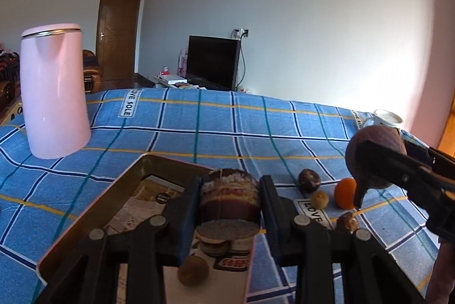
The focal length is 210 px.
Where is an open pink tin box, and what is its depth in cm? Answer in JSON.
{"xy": [124, 189], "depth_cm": 20.9}
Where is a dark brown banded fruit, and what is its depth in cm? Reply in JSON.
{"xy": [228, 197], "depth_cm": 9.7}
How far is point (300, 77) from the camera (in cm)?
142.5
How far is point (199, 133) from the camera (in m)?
0.407
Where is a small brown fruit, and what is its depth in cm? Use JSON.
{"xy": [193, 270], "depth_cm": 13.7}
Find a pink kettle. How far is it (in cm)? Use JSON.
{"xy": [54, 93], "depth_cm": 23.1}
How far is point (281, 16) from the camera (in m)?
1.423
